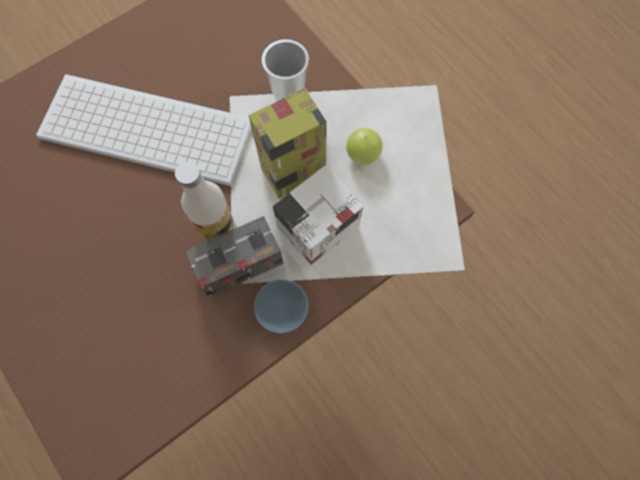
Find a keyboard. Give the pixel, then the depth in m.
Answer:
(145, 128), 0.944 m

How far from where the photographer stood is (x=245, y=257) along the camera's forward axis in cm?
81.3

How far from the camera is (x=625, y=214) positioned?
6.311ft

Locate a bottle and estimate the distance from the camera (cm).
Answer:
(203, 203), 73.7 cm

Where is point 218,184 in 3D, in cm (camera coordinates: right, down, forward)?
(-17.5, -9.6, 93.0)

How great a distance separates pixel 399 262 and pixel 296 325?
0.656ft

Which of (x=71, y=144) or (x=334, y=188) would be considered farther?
(x=71, y=144)

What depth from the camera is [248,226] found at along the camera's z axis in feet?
2.717

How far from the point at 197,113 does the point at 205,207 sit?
11.10 inches

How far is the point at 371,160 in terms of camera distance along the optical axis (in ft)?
2.971

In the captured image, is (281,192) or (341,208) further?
(281,192)

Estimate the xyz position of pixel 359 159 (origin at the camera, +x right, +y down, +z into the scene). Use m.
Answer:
(0.066, -0.135, 0.903)

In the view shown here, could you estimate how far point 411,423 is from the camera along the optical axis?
1.704 m

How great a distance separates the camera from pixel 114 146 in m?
0.933

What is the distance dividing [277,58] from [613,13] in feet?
6.240

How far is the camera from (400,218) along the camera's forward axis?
0.909 meters

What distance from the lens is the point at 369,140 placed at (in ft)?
2.922

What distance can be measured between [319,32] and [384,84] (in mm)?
352

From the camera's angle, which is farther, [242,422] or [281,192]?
[242,422]
